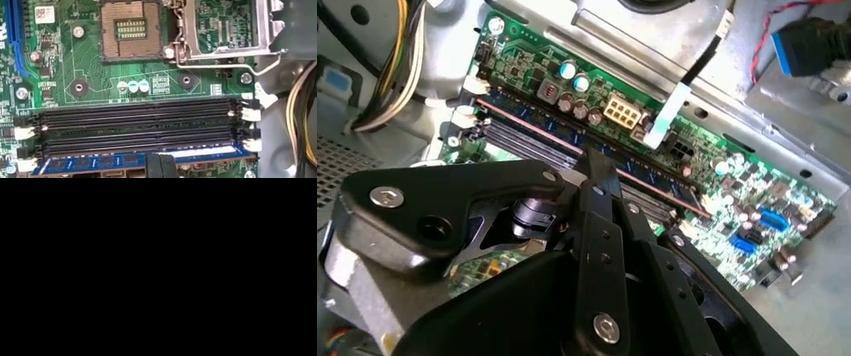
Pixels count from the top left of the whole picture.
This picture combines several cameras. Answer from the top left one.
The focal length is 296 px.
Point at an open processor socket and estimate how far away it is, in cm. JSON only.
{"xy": [132, 29], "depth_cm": 20.2}
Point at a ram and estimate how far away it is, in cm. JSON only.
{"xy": [101, 162], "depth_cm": 18.7}
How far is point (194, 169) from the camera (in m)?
0.204
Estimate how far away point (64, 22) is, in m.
0.200
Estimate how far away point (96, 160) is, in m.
0.189
